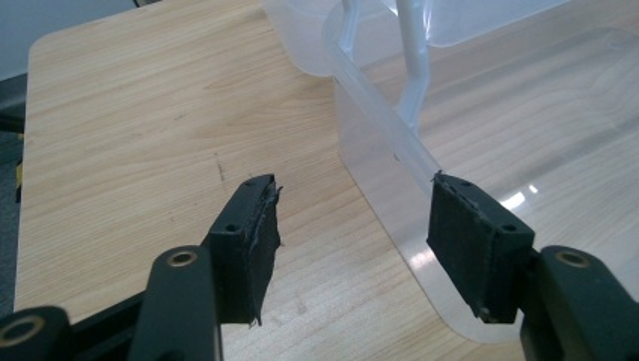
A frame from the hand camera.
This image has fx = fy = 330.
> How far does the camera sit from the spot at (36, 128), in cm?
29.2 cm.
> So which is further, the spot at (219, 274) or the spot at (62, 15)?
The spot at (62, 15).
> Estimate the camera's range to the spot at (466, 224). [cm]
8.4 cm.
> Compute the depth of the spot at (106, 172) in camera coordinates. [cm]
26.0 cm.
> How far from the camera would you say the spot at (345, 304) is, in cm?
19.5 cm.
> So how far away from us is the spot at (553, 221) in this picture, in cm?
21.3 cm.
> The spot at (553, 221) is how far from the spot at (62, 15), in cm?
148.6 cm.
